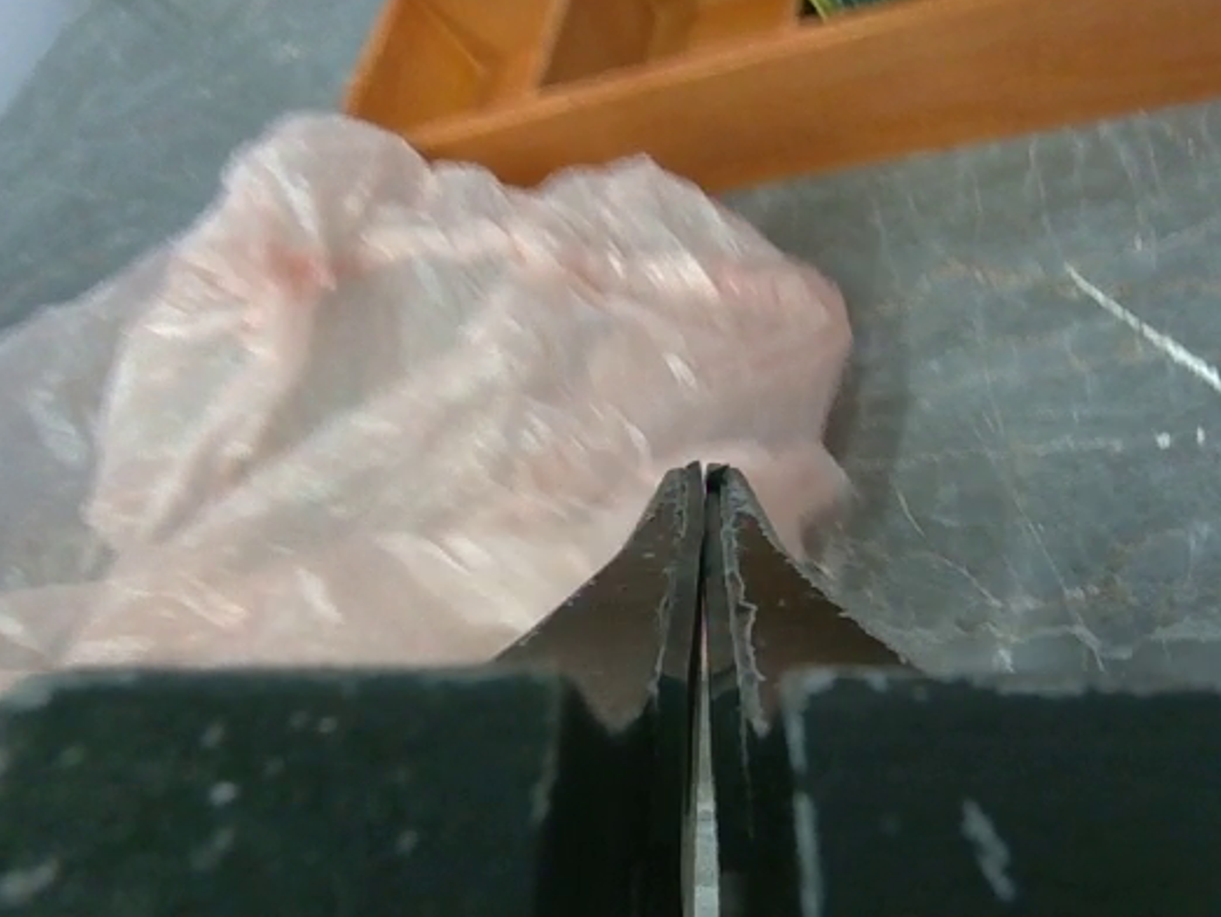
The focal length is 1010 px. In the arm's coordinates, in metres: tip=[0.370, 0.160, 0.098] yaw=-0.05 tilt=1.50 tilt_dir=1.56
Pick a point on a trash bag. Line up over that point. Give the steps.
Trash bag: at (302, 454)
Where the gripper would land: (884, 663)
Error right in the image ~ -0.127 m
Error up in the image ~ 0.054 m
Image right, in the arm's axes = (cos(yaw), sin(yaw)) = (cos(-0.05), sin(-0.05)) = (0.999, -0.050)
Image up, in the arm's axes = (-sin(yaw), cos(yaw)) = (0.050, 0.999)
Move = error right * image right + error up * image up = -0.127 * (0.999, -0.050) + 0.054 * (0.050, 0.999) = (-0.124, 0.060) m
Goal = tip + move = (0.370, 0.160) + (-0.124, 0.060) = (0.246, 0.220) m
Distance to move = sqrt((-0.124)**2 + 0.060**2) = 0.138 m
Lined up before moving (within 0.02 m)? 0.138 >= 0.02, so no
